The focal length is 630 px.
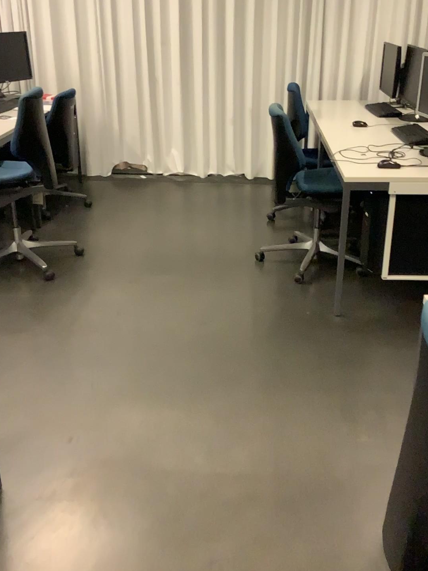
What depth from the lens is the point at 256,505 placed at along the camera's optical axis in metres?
2.04

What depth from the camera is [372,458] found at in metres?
2.24

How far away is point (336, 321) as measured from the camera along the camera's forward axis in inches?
124

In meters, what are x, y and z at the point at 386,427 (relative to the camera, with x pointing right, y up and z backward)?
(0.65, -0.53, -2.37)

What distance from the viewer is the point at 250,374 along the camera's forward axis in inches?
108

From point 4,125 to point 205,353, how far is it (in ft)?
6.43

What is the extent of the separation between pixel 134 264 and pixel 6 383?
1.33 meters

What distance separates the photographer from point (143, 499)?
2073 millimetres

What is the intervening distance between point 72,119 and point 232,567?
147 inches

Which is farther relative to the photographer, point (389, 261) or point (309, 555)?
point (389, 261)

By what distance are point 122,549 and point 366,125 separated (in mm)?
3025

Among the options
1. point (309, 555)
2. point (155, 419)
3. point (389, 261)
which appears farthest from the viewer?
point (389, 261)

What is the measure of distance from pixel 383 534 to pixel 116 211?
367 cm

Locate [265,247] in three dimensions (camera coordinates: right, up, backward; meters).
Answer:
(0.33, 0.25, -4.06)

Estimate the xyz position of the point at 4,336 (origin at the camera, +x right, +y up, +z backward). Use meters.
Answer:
(-0.98, -0.24, -3.02)

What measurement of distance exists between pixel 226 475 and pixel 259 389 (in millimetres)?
529

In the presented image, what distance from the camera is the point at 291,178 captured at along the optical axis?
3578 mm

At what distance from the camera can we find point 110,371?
9.04 ft

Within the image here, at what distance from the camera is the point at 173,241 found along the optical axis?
417cm

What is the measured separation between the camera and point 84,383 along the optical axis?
8.75 ft

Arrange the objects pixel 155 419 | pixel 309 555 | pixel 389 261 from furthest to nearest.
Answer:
1. pixel 389 261
2. pixel 155 419
3. pixel 309 555
